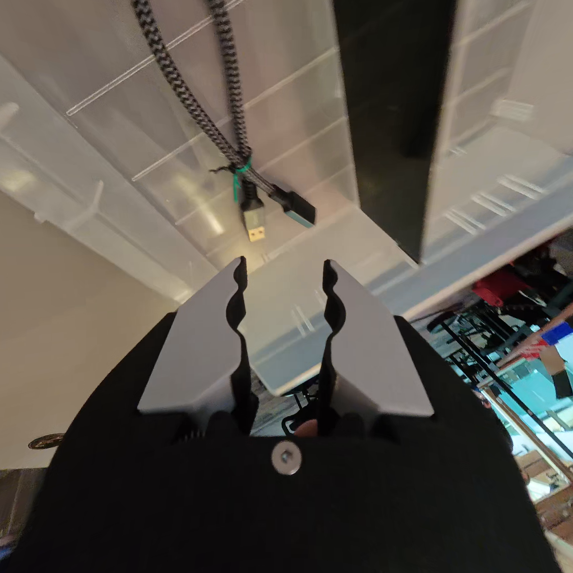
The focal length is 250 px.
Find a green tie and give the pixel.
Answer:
(244,168)

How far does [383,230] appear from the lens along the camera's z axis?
0.20 meters

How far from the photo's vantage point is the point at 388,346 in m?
0.08

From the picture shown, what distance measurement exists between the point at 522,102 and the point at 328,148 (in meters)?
0.16

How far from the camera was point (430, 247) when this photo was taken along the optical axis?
0.18m

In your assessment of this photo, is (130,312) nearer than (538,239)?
No

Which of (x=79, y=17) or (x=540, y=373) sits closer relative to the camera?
(x=79, y=17)

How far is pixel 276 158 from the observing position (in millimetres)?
161

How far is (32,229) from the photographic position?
0.443ft

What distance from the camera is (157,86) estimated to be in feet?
0.38

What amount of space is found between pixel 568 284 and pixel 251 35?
7.925ft

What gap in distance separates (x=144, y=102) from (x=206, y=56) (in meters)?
0.04

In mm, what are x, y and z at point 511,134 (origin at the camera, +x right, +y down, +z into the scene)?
(181, -122, 202)

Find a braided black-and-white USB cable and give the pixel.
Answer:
(238, 120)

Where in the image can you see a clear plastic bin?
(116,123)

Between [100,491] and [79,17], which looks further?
[79,17]

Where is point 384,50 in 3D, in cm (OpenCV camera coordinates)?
(4.1, -9.9, 10.5)

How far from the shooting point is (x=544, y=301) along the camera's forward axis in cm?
217.7

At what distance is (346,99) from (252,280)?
0.14 metres

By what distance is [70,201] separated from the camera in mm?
94
